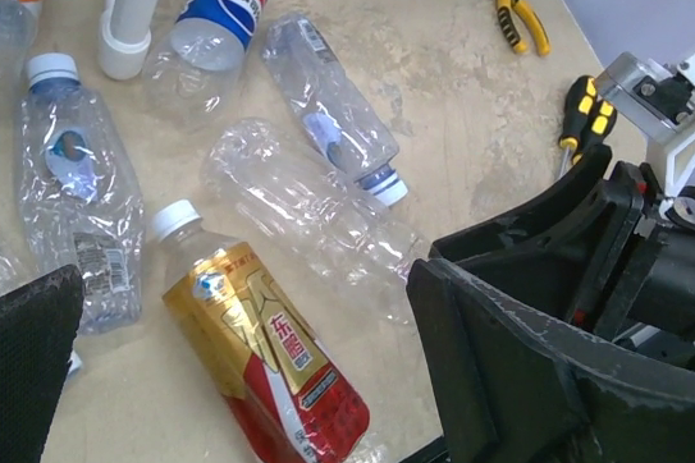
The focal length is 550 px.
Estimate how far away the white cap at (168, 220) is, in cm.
33.9
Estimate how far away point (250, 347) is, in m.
0.31
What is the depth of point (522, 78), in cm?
61.4
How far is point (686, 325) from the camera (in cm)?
26.5
